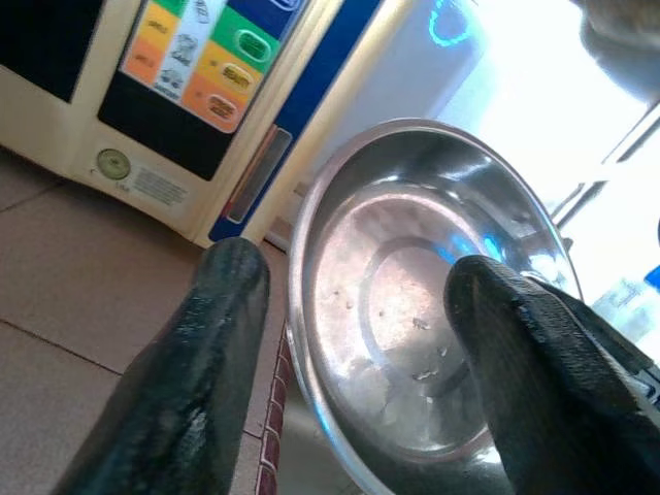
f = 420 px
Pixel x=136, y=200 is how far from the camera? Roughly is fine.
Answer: Pixel x=136, y=200 sits about 26 cm away.
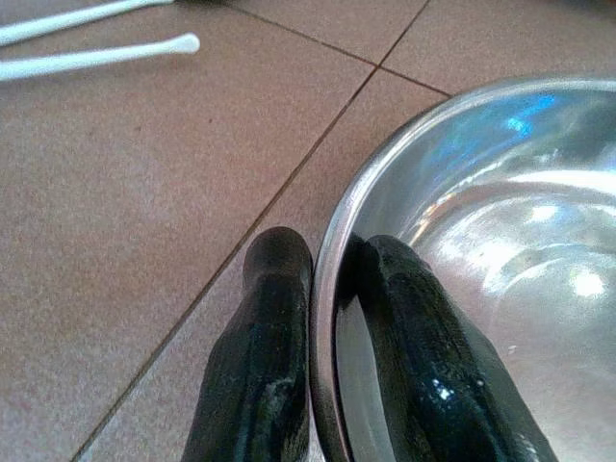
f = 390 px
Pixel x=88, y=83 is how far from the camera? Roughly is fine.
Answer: Pixel x=88, y=83 sits about 16 cm away.
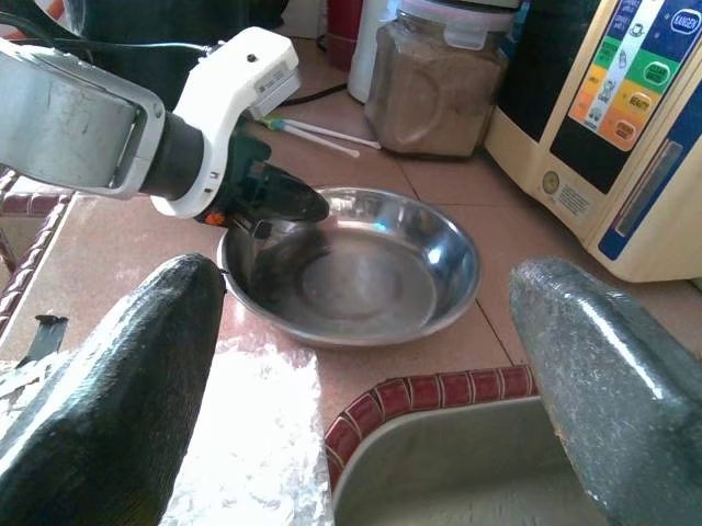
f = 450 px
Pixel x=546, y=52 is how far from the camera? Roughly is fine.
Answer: Pixel x=546, y=52 sits about 37 cm away.
